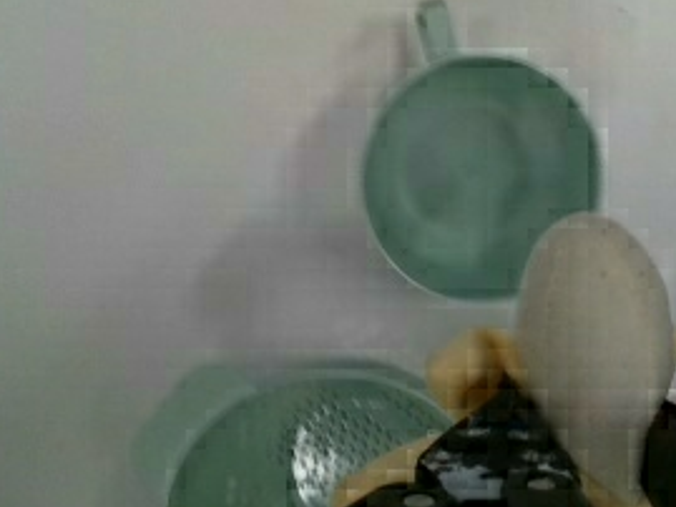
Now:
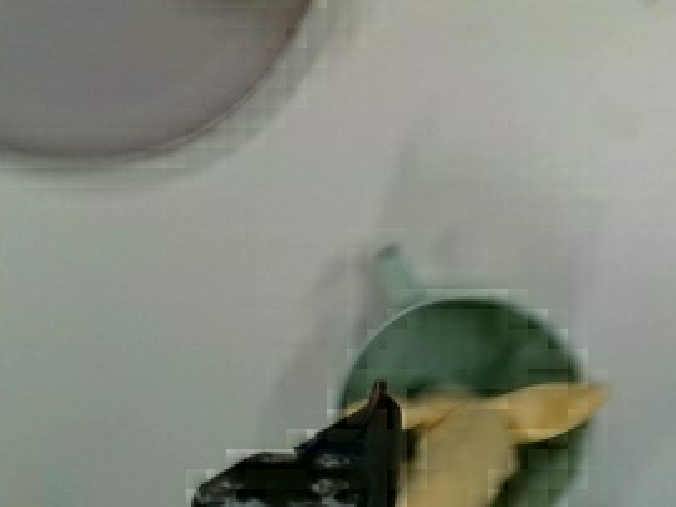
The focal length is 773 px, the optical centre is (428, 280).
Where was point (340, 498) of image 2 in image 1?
on the gripper
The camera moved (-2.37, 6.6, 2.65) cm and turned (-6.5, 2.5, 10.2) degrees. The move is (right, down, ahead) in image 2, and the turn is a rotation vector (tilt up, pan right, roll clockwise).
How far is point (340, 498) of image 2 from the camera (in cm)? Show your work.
In image 1: it moves with the camera, so can't triangulate
Depth: about 11.1 cm
